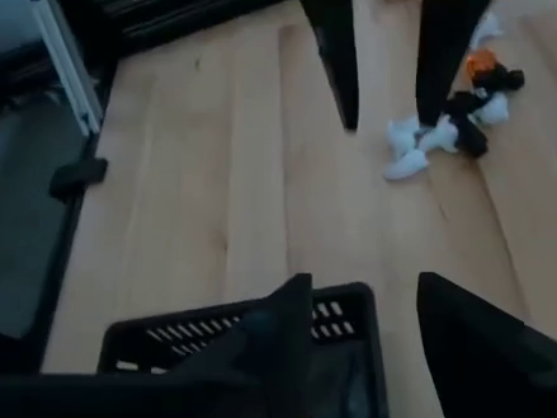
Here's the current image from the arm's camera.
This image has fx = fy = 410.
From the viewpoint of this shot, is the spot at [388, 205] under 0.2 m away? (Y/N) N
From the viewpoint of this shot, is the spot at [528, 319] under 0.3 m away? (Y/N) Y
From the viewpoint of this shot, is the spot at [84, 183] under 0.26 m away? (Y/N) N
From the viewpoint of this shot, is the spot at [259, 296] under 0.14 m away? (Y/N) N
